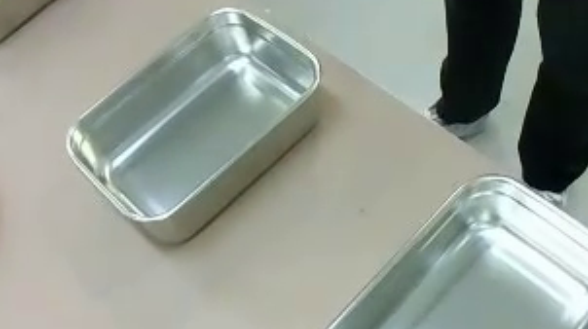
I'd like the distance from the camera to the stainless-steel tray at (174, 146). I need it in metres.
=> 0.566 metres
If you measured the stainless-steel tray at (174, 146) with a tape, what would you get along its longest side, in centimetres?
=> 19.0 centimetres
